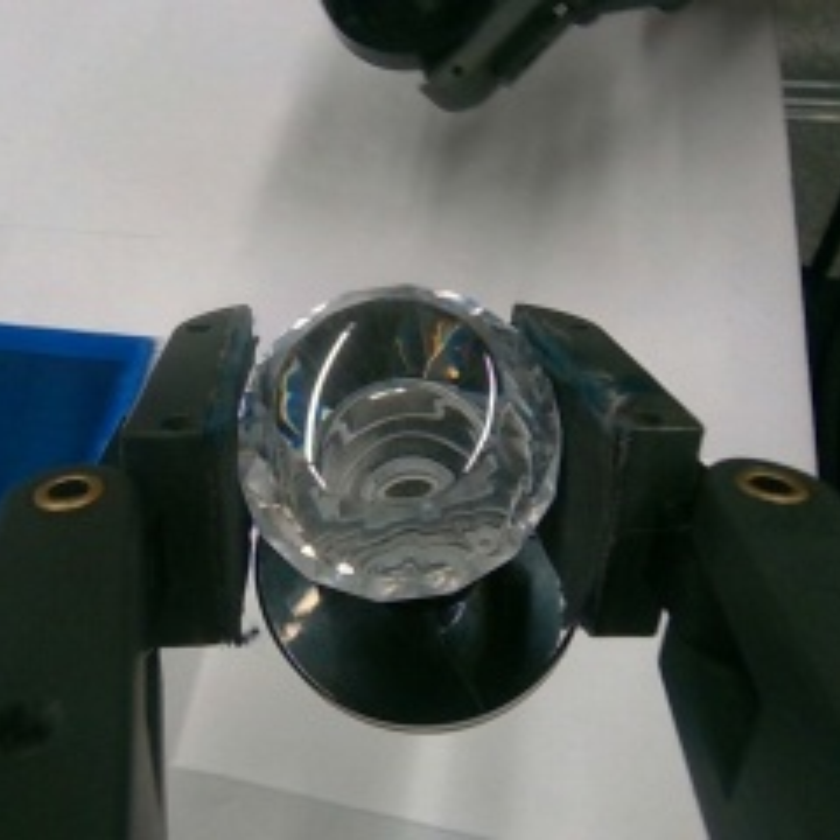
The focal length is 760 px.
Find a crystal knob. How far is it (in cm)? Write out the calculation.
Location: (397, 414)
Endpoints: (399, 288), (399, 596)
Size in the image = 596 - 288 = 308 px
Real size: about 4.1 cm
Distance from the camera = focal length * real size / size in the image = 760 * 4.1 / 308 = 10.1 cm
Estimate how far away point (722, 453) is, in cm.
20.7
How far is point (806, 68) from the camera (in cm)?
111.1
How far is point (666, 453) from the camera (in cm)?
8.1
